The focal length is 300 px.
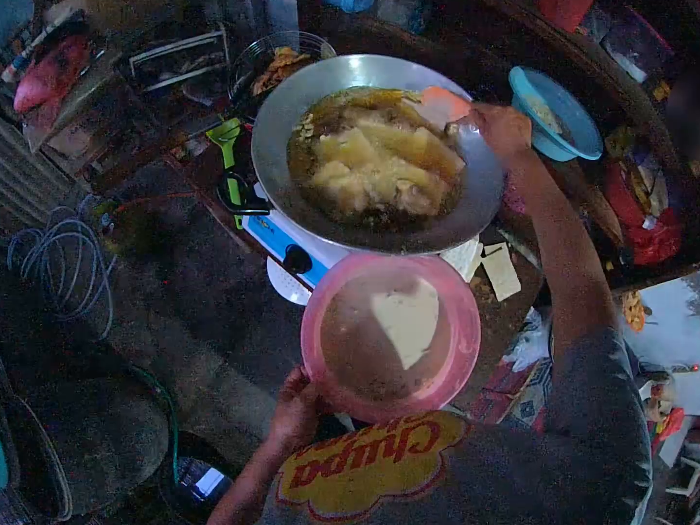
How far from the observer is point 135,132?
1193 millimetres

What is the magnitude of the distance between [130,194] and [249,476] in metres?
1.495

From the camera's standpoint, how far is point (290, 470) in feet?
0.835

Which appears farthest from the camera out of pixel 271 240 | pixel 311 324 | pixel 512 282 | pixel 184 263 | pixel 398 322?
pixel 184 263

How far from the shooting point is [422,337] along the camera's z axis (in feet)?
1.424

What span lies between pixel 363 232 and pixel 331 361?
0.626 ft

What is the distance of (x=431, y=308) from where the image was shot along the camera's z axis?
0.443 metres

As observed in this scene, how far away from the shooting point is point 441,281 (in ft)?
1.468

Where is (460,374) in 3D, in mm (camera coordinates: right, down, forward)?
(155, 155, 378)

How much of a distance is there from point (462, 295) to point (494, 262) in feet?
0.787

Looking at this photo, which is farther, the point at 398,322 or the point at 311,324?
the point at 398,322

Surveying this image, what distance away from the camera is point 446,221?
0.442 meters

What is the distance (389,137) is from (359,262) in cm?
21.2

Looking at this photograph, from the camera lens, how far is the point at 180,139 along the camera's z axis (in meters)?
1.230

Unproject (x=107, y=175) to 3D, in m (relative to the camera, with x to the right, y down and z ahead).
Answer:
(-1.316, -0.492, 1.185)

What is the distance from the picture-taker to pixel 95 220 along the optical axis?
115.4cm

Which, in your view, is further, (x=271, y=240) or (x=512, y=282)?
(x=512, y=282)

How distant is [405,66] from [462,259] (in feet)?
1.268

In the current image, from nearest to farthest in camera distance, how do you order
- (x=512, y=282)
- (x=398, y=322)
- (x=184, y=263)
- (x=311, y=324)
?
1. (x=311, y=324)
2. (x=398, y=322)
3. (x=512, y=282)
4. (x=184, y=263)

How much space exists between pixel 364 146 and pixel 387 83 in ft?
0.540

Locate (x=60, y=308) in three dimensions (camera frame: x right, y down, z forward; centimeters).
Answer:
(-166.9, 25.9, 109.6)

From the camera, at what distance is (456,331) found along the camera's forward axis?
1.383ft
